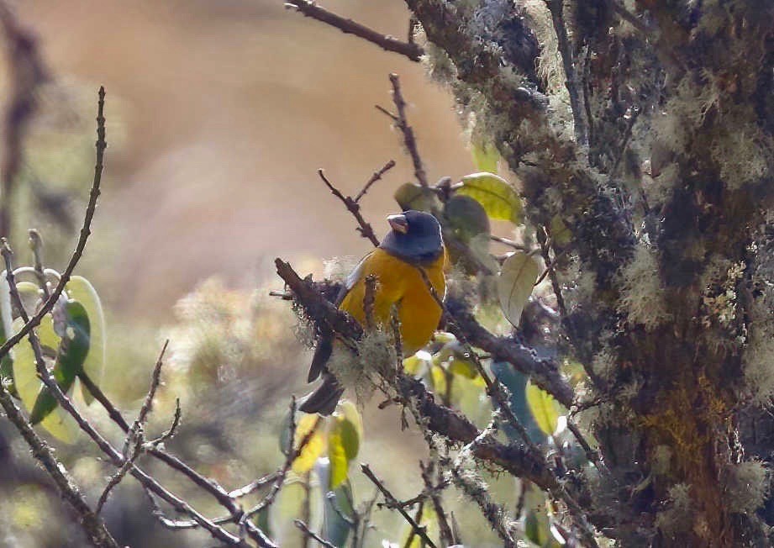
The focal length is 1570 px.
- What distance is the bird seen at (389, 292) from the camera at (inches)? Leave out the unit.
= 41.6
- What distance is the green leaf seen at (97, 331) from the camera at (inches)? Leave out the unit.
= 35.5
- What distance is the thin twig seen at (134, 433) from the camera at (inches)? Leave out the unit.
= 31.2
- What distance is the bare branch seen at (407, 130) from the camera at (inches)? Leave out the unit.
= 37.8
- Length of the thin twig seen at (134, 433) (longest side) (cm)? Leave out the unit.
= 9.3
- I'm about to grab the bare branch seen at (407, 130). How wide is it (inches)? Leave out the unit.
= 0.3
